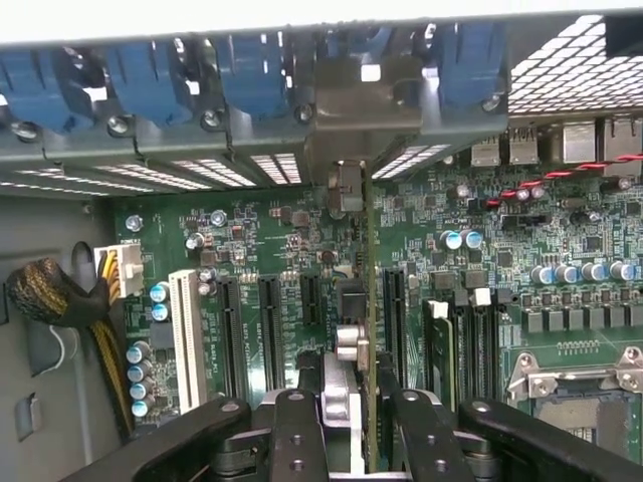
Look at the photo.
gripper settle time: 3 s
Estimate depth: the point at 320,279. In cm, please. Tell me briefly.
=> That's 19.6 cm.
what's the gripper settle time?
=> 3 s
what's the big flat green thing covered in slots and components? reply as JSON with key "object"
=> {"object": "motherboard"}
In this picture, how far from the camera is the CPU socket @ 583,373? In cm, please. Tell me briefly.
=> I'd say 19.5 cm.
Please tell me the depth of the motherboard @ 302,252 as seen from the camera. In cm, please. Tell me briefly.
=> Looks like 19.5 cm.
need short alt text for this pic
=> Robot gripper inside an open computer case
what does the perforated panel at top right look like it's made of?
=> It looks like it's made of metal.
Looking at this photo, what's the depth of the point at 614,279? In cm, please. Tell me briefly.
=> Its depth is about 19.9 cm.
